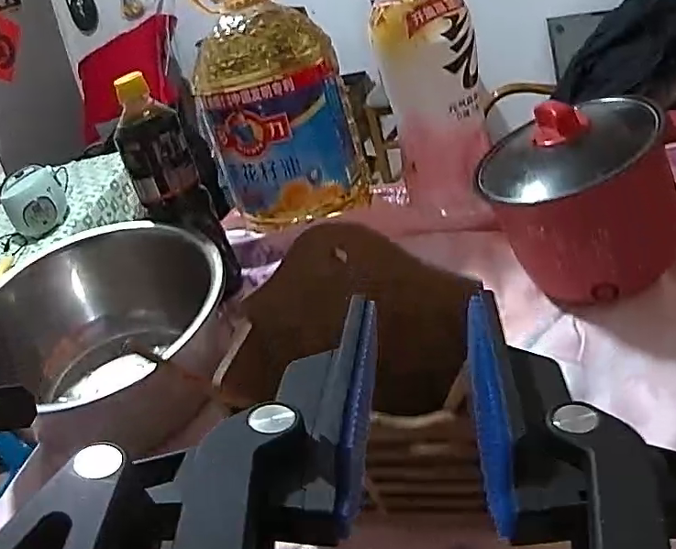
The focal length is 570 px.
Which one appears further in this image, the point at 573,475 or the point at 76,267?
the point at 76,267

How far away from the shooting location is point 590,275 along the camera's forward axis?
417mm

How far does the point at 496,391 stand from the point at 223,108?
0.555 metres

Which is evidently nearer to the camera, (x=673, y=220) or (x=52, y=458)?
(x=673, y=220)

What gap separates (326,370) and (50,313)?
0.554 meters

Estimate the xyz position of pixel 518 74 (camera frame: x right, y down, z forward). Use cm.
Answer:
(83.1, -91.6, 239.7)

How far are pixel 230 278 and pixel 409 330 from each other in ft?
1.154

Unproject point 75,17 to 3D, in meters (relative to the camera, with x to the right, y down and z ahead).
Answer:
(-1.562, -1.371, 2.749)

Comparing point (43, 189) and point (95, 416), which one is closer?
point (95, 416)

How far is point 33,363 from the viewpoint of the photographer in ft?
1.726

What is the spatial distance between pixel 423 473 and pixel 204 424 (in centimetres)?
24.1

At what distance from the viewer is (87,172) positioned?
6.529 feet

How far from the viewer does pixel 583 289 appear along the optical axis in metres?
0.429

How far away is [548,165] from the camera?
406mm

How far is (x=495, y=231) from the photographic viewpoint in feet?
1.886

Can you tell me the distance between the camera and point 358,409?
0.092 metres

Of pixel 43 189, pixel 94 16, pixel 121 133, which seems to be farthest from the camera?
pixel 94 16

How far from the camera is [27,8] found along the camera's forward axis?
2557 mm

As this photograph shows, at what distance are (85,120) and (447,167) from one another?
2.786m

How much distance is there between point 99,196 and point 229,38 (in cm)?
140.2

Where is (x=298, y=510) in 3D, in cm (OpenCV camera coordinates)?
(-0.6, 3.3, 7.3)

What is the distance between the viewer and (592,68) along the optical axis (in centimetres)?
90.5

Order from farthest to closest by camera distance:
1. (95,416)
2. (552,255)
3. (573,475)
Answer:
(552,255)
(95,416)
(573,475)
